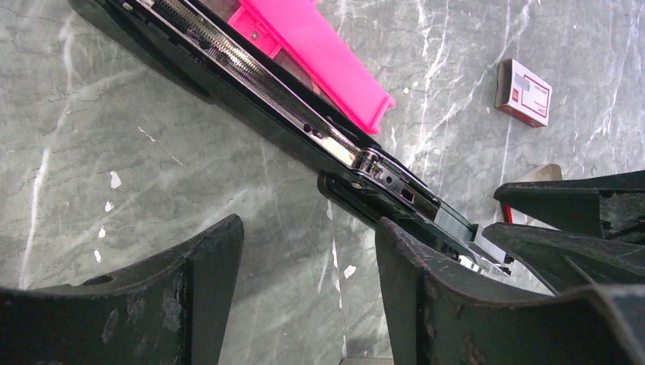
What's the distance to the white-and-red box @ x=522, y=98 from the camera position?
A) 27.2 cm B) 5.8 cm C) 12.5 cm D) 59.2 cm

A

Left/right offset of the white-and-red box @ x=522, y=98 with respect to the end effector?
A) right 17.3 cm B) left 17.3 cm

A

